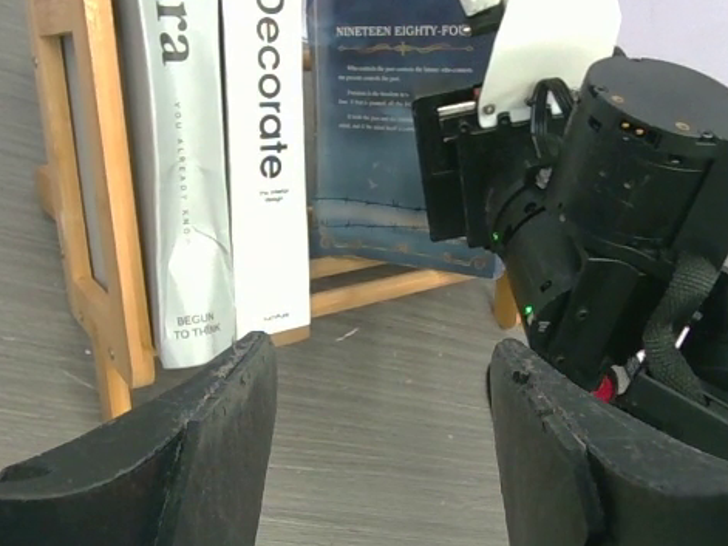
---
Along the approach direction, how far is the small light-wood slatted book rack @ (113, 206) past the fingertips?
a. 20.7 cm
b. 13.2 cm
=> b
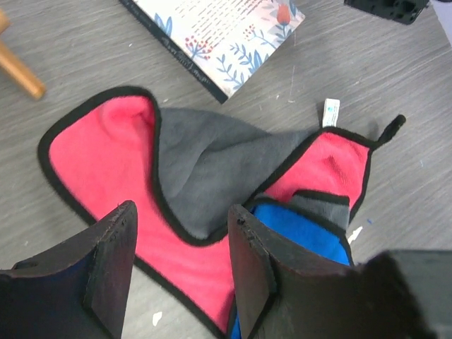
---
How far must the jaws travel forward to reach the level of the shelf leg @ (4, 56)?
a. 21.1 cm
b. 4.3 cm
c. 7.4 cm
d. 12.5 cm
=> d
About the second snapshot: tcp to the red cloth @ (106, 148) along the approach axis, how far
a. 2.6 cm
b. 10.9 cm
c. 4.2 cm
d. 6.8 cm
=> b
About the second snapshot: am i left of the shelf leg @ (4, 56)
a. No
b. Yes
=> a
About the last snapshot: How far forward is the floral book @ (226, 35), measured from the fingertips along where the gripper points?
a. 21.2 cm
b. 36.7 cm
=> a
